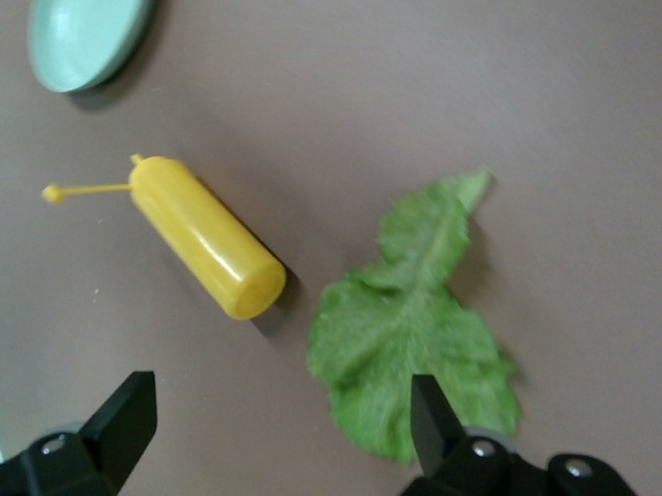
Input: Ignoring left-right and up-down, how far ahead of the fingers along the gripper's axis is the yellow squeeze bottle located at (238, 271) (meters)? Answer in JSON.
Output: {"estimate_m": 0.119}
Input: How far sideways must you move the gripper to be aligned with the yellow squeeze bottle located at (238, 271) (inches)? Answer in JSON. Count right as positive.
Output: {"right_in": -1.5}
